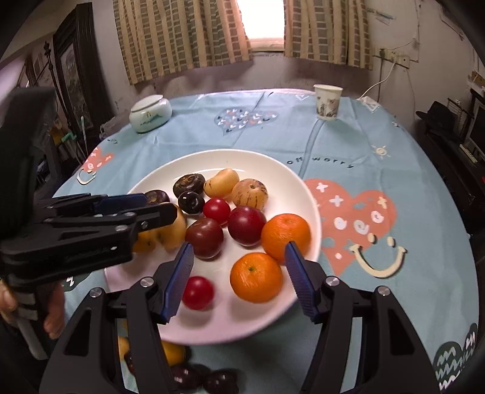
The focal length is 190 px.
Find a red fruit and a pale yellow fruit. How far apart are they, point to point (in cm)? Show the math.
Red fruit: pixel (246, 222), depth ≈ 17.4 cm
Pale yellow fruit: pixel (221, 184), depth ≈ 21.9 cm
Gap in the image plane ≈ 4.8 cm
Depth gap = 21.9 − 17.4 = 4.5 cm
Straight-line distance = √(gap in the image plane² + depth gap²) = √(4.8² + 4.5²) = 6.6 cm
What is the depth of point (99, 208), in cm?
13.8
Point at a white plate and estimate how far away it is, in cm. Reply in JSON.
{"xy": [233, 319], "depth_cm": 13.7}
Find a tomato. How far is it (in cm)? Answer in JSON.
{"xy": [197, 296], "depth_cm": 13.8}
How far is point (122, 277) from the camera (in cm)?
16.6
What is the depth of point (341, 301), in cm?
6.1
